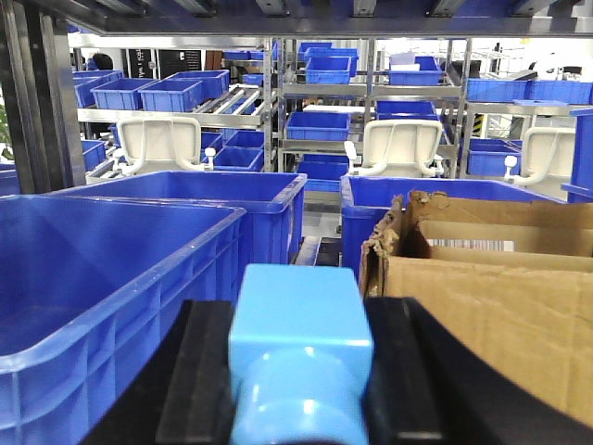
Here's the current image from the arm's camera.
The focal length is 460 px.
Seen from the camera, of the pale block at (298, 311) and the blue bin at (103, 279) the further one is the blue bin.
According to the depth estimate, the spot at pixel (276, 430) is 3 in from the camera.
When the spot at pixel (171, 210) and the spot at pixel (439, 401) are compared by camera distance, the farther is the spot at pixel (171, 210).
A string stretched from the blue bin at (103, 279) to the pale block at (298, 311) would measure 24 in.
